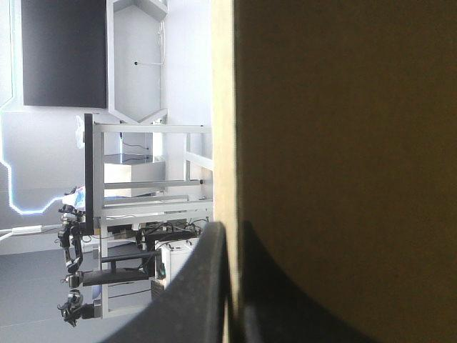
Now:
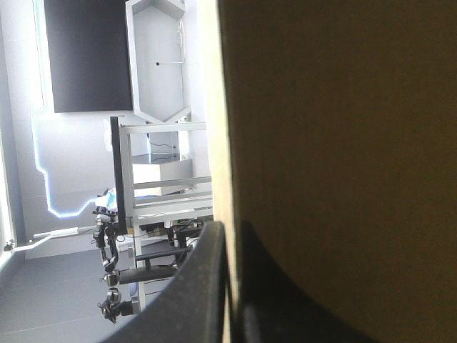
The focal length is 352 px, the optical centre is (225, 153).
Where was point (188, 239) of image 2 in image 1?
[157, 242]
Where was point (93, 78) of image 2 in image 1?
[68, 72]
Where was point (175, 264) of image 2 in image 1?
[141, 268]
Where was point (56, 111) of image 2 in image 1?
[25, 103]
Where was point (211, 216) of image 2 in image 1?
[181, 221]
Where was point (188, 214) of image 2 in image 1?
[158, 217]
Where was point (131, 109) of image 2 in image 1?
[104, 107]
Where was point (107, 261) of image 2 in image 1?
[70, 262]
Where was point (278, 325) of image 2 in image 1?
on the gripper
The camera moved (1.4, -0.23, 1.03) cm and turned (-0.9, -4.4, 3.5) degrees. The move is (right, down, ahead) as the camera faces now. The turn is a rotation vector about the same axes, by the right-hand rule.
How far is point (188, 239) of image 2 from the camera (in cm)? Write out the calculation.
Match in image 1: (157, 242)
Lens distortion: small
With the camera's turn undone = (157, 242) rotated by (0.9, 4.4, -3.5) degrees = (190, 238)
Parallax in x = 190 - 188 = 2 px, too small to triangulate
Depth ≈ 320.1 cm
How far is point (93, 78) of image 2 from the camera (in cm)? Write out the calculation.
Match in image 1: (68, 72)
Lens distortion: small
With the camera's turn undone = (68, 72) rotated by (0.9, 4.4, -3.5) degrees = (94, 77)
Parallax in x = 94 - 93 = 1 px, too small to triangulate
Depth ≈ 575.6 cm
